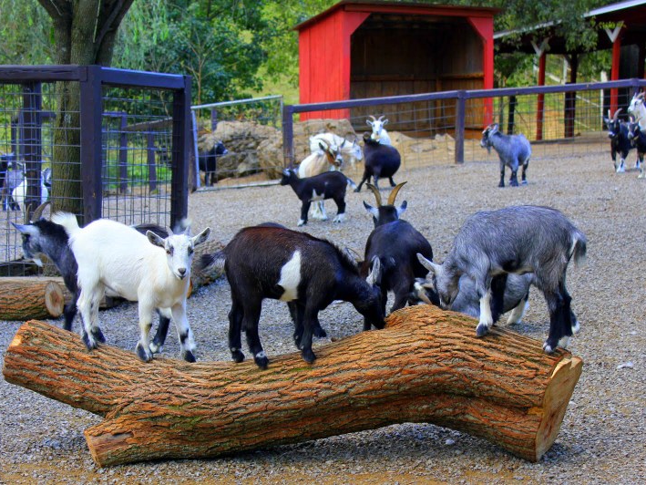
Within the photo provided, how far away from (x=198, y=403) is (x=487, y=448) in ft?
4.90

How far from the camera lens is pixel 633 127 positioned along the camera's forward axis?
1393cm

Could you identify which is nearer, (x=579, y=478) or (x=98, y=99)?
(x=579, y=478)

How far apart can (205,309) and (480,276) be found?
352cm

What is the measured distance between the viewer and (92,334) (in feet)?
16.0

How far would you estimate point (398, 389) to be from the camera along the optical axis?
3990mm

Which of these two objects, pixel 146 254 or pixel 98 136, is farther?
pixel 98 136

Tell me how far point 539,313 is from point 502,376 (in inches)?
112

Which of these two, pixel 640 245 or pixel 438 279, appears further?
pixel 640 245

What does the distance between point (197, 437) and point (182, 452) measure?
0.13 m

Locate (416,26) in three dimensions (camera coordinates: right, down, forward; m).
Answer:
(2.76, -6.35, 24.04)

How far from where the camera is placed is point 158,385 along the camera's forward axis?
14.2ft

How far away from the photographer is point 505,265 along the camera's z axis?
4.35 meters

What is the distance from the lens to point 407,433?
4.45m

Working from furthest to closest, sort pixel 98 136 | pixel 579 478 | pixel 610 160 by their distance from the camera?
pixel 610 160, pixel 98 136, pixel 579 478

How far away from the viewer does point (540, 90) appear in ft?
57.8

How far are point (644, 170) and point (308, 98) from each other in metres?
11.3

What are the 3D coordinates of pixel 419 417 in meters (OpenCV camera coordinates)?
(0.48, 0.87, 4.08)

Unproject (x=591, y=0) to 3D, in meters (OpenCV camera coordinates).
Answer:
(7.18, -6.46, 21.85)

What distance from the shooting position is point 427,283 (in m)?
5.44

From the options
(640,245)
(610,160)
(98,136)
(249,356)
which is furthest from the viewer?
(610,160)

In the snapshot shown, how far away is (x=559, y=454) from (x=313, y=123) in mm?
14200

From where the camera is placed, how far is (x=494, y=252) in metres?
4.31
